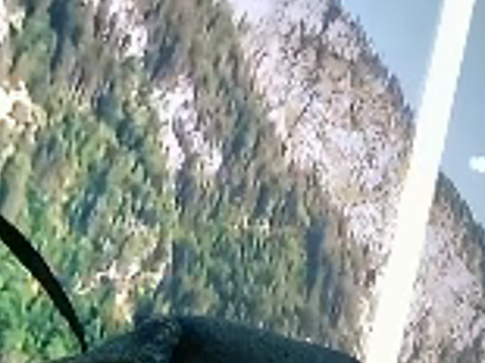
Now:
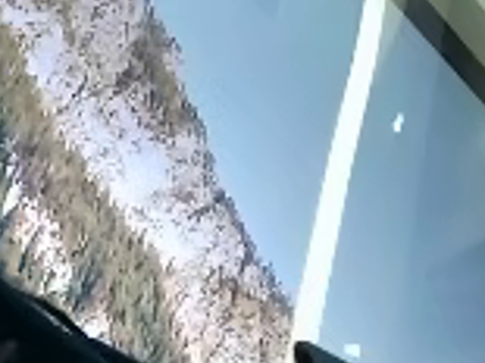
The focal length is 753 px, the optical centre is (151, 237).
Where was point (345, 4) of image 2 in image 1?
out of view
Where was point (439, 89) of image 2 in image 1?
out of view
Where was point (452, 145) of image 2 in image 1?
out of view
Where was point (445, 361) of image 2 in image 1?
out of view
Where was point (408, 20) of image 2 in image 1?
out of view
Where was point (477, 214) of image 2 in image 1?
out of view
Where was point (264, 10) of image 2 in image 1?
out of view
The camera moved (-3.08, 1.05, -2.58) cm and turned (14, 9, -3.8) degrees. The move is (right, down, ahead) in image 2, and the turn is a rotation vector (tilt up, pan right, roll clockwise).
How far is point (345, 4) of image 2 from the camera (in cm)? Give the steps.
Same point in image 1: out of view, so can't triangulate
Depth ≈ 56.6 cm
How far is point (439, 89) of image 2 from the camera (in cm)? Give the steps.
Same point in image 1: out of view, so can't triangulate
Depth ≈ 62.1 cm
